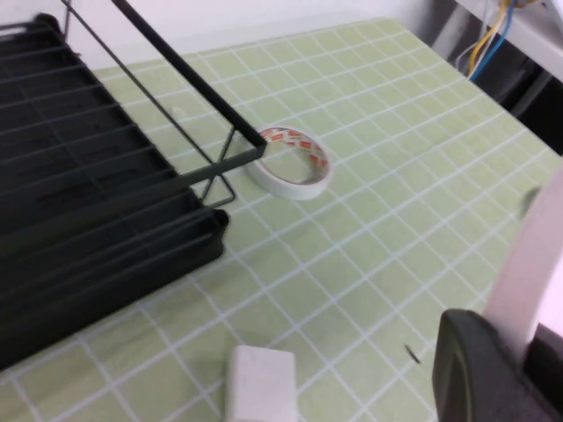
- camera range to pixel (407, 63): 0.863 m
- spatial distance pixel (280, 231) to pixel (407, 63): 0.476 m
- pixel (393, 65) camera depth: 0.841 m
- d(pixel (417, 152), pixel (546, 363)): 0.636 m
